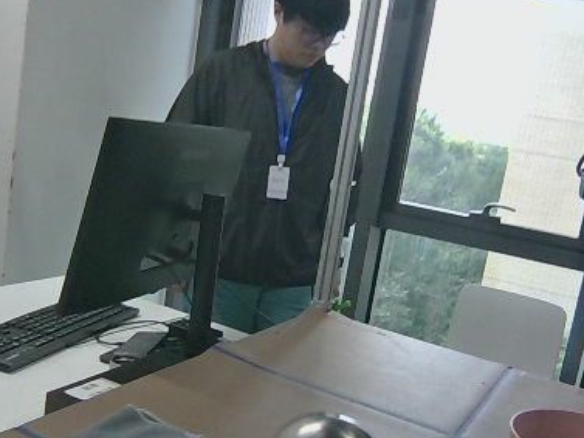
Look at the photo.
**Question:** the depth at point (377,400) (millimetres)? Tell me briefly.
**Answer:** Point (377,400) sits 941 millimetres from the camera.

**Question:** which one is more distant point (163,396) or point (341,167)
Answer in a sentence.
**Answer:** Of point (163,396) and point (341,167), the more distant from the viewpoint is point (341,167).

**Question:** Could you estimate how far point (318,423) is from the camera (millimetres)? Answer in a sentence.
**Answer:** The distance from the camera to point (318,423) comes out to 131 millimetres.

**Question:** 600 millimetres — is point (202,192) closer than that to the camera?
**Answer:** no

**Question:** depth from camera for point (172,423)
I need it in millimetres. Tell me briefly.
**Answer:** The distance between the lens and point (172,423) is 750 millimetres.

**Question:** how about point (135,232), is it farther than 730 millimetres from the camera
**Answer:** yes

